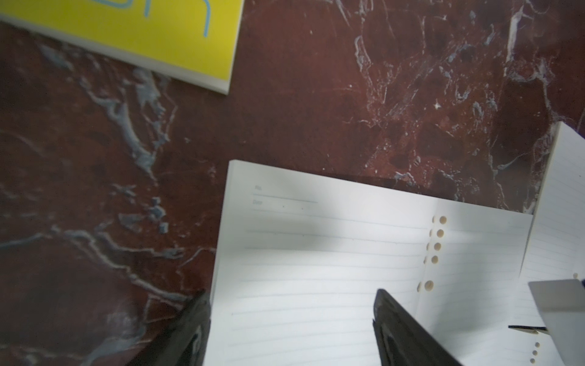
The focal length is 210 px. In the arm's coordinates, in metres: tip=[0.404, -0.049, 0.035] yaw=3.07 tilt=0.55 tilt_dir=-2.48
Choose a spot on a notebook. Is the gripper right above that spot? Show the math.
Notebook: pixel (316, 253)
Where the gripper would land: (279, 279)
Offset right in the image ≈ 0.022 m
Offset up in the image ≈ 0.009 m
Image right, in the arm's axes = (cos(yaw), sin(yaw)) = (cos(3.07), sin(3.07)) = (-0.997, 0.072)
Image up, in the arm's axes = (-sin(yaw), cos(yaw)) = (-0.072, -0.997)
Move = offset right × image right + offset up × image up = 0.022 × (-0.997, 0.072) + 0.009 × (-0.072, -0.997) = (-0.023, -0.007) m
New position = tip + move = (0.404, -0.049) + (-0.023, -0.007) = (0.381, -0.056) m
Length of the move = √((-0.023)² + (-0.007)²) = 0.024 m
Lined up (within 0.02 m)? 0.024 ≥ 0.02, so no
